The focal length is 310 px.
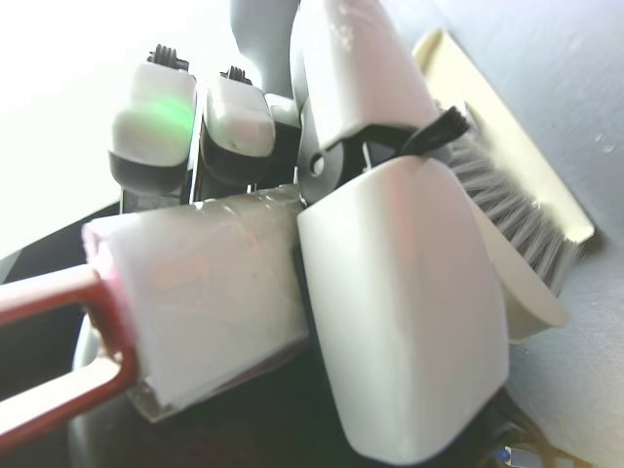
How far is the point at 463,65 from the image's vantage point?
0.23 metres

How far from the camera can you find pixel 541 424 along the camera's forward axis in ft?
1.30

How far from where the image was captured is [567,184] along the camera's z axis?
19.7 centimetres

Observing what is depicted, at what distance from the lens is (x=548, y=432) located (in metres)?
0.39
